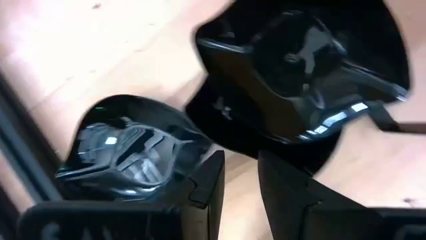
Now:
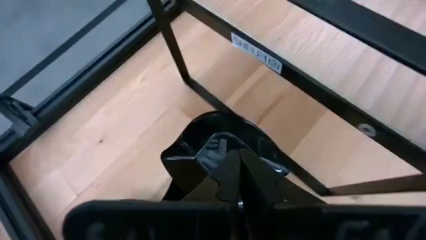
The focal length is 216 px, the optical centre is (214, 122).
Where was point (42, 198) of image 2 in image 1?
[17, 76]
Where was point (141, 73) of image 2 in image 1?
out of view
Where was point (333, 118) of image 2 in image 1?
out of view
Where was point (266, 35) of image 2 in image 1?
out of view
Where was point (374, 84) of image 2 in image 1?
out of view
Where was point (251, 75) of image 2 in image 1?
out of view
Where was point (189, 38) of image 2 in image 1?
out of view
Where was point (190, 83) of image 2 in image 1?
out of view
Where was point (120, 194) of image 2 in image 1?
[125, 88]
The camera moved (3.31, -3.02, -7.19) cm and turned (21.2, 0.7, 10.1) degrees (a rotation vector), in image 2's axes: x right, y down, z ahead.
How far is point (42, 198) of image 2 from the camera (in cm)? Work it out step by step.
In image 1: (17, 76)
Lens distortion: small
Without the rotation = (17, 76) rotated by (-21.2, -0.7, -10.1) degrees = (10, 193)
Parallax in x = 10 − 42 = -32 px
Pixels from centre = 10 − 214 = -204 px
Depth = (focal length × move right − pixels from centre × move ahead) / parallax = (216 × 3.31 − (-204) × (-7.19)) / (-32) = (714.96 − 1466.76) / (-32) = -751.8 / (-32) = 23.5 cm
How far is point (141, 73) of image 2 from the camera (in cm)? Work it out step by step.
In image 1: out of view, so can't triangulate
Depth ≈ 28.6 cm
